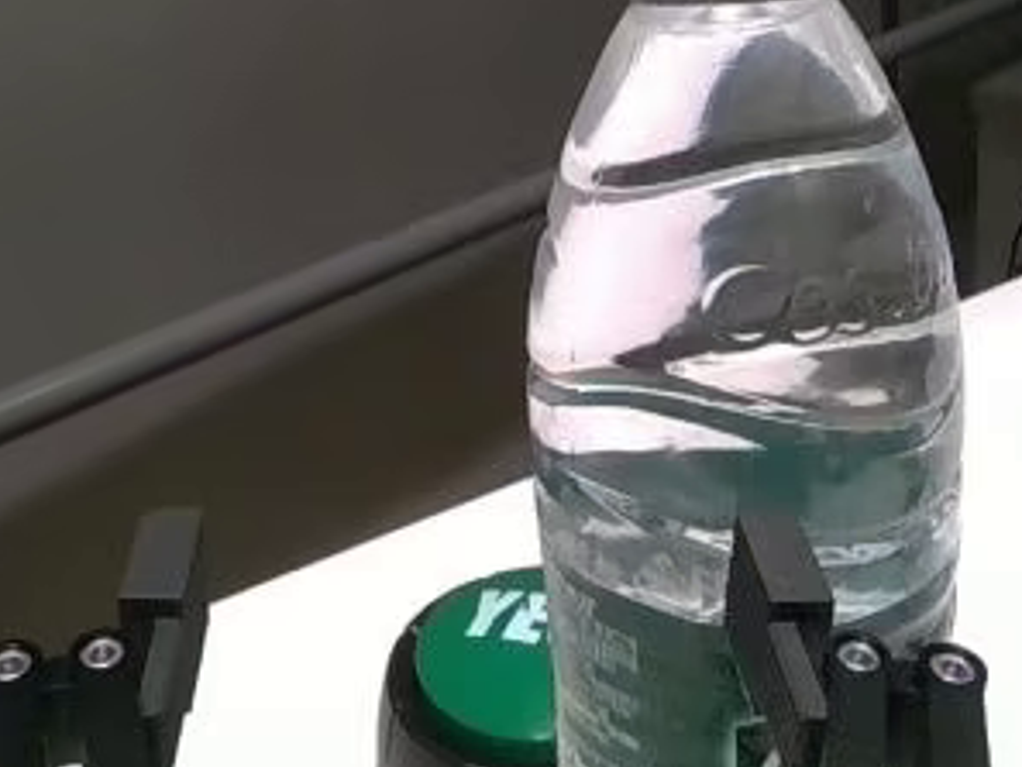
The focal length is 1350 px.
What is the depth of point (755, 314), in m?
0.170
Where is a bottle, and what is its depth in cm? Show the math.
Pixel: (751, 355)
Edge pixels: (528, 323), (958, 323)
Apparent size = 958 - 528 = 430 px
Actual size: about 5.9 cm
Depth = focal length * actual size / apparent size = 1350 * 5.9 / 430 = 18.5 cm
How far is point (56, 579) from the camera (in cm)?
88.2
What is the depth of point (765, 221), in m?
0.169
